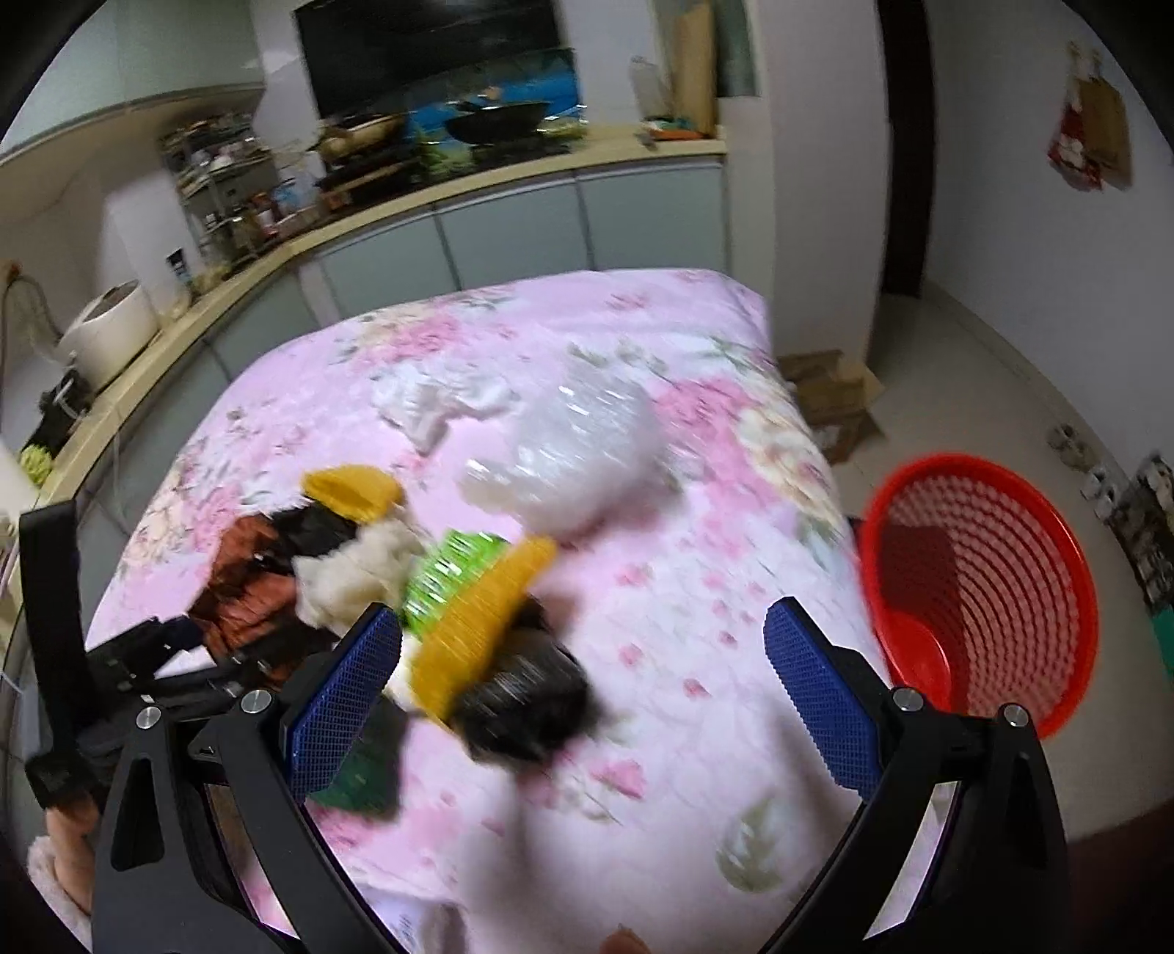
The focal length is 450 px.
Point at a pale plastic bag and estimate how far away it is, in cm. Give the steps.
Location: (588, 442)
Endpoints: (505, 512), (650, 399)
Size in the image = √((650 - 505)² + (512 - 399)²) = 184 px
True size ≈ 8.4 cm
Distance from the camera = focal length · true size / size in the image = 450 · 8.4 / 184 = 20.5 cm
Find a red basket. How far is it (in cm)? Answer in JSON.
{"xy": [939, 601], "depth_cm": 30.1}
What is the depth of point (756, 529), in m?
0.212
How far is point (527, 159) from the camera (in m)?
0.927
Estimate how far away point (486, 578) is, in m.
0.158
